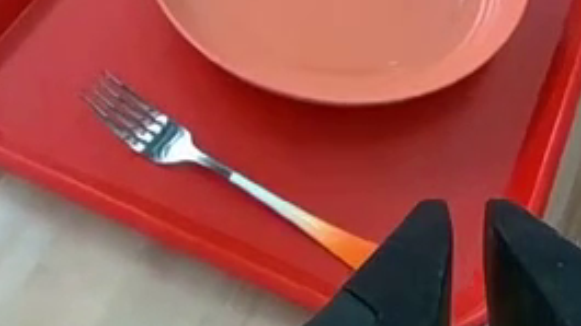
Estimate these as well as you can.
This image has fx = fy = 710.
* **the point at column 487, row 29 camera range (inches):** 17
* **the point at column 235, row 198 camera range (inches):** 16
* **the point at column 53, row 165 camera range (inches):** 16
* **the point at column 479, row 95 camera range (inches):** 17
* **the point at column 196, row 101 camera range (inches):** 17
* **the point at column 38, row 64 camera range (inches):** 17
